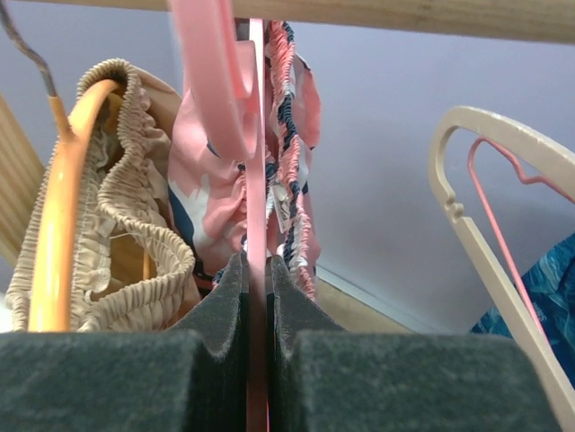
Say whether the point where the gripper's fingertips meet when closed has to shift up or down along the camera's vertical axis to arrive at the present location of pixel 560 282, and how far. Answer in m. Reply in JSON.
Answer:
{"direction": "down", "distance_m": 0.041}

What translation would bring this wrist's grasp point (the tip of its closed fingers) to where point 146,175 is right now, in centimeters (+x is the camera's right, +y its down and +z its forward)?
(-7.4, -4.2, 8.2)

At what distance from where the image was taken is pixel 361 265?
0.68m

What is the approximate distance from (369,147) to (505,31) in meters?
0.45

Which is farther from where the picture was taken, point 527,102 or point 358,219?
point 358,219

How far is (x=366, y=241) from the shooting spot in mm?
638

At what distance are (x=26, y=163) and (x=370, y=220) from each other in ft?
1.59

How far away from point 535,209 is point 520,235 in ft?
0.12

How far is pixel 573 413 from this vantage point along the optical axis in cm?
19.7

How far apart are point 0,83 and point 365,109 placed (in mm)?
459

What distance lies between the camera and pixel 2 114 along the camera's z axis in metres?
0.19

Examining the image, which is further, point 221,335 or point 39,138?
point 39,138

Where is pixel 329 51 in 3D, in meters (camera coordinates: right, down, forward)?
(0.052, -0.207, 0.499)

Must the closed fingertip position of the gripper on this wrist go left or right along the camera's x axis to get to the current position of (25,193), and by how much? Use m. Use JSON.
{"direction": "left", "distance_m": 0.134}

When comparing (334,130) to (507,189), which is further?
(334,130)

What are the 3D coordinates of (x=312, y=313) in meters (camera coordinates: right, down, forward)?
(0.005, 0.022, 0.089)

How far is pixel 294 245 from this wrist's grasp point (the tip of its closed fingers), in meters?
0.01

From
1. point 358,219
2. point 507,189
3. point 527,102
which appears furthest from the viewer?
point 358,219

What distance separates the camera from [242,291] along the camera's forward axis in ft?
0.34

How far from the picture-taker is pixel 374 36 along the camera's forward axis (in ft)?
1.50

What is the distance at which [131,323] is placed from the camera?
0.528ft

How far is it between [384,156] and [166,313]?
41.6 centimetres

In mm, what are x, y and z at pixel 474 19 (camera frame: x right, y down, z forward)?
(43, -45, 92)

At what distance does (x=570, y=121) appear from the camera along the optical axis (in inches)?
15.17

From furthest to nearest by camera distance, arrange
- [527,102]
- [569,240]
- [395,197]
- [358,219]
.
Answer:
[358,219], [395,197], [527,102], [569,240]

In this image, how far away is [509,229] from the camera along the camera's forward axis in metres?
0.47

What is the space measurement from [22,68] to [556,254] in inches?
24.80
